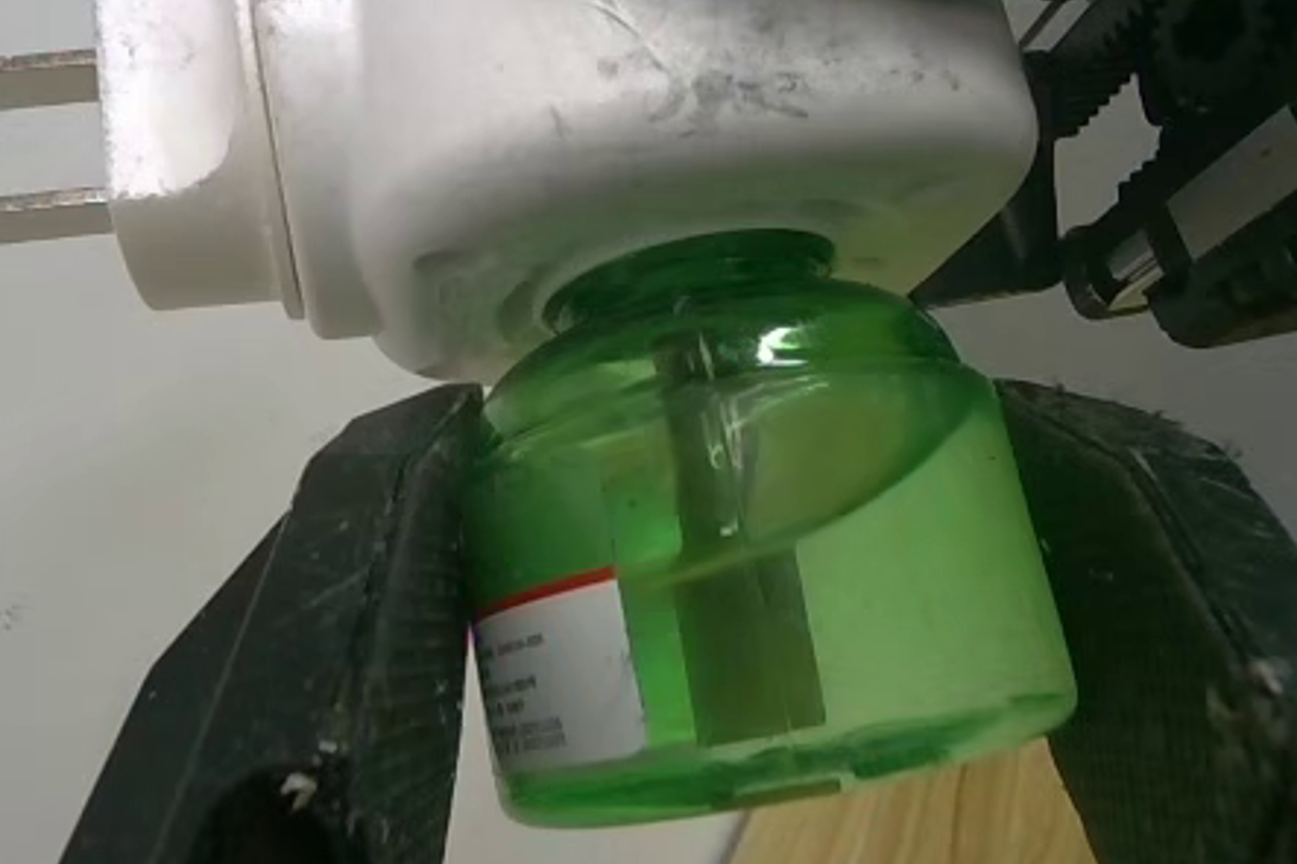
<question>Quick check: width of the green liquid bottle? Tell me briefly.</question>
<answer>roughly 3.9 cm</answer>
<question>From this vantage point, how far off is the green liquid bottle? Tell me briefly.</question>
<answer>Estimated at 7.2 cm.</answer>
